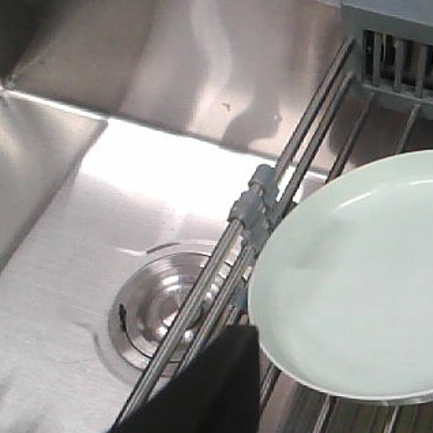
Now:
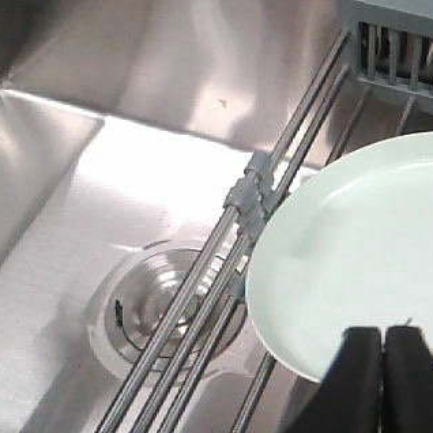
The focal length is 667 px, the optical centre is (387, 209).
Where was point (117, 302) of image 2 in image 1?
[121, 307]
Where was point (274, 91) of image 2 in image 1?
[277, 96]
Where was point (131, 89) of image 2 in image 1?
[133, 91]
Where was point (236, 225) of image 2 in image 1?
[240, 237]
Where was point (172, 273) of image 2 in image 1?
[176, 277]
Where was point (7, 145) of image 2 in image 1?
[10, 146]
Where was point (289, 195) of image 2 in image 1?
[293, 206]
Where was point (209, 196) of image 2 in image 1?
[212, 200]
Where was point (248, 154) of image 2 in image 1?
[251, 160]
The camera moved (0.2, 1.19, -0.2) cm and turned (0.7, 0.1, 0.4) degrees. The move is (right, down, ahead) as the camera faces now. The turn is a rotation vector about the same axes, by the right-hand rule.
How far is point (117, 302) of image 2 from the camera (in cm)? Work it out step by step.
In image 1: (121, 307)
Lens distortion: small
Without the rotation = (121, 307) rotated by (-0.7, -0.1, -0.4) degrees = (120, 317)
Parallax in y = 317 - 302 = 15 px
Pixels from centre = 317 - 209 = 108 px
Depth = (focal length × move down - pixels from centre × move ahead) / parallax = (667 × 1.19 - 108 × (-0.2)) / 15 = (793.73 - (-21.6)) / 15 = 815.33 / 15 = 54.4 cm
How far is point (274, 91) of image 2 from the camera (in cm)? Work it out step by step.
In image 1: (277, 96)
Lens distortion: small
Without the rotation = (277, 96) rotated by (-0.7, -0.1, -0.4) degrees = (275, 105)
Parallax in y = 105 - 91 = 14 px
Pixels from centre = 105 - 209 = -104 px
Depth = (focal length × move down - pixels from centre × move ahead) / parallax = (667 × 1.19 - (-104) × (-0.2)) / 14 = (793.73 - 20.8) / 14 = 772.93 / 14 = 55.2 cm
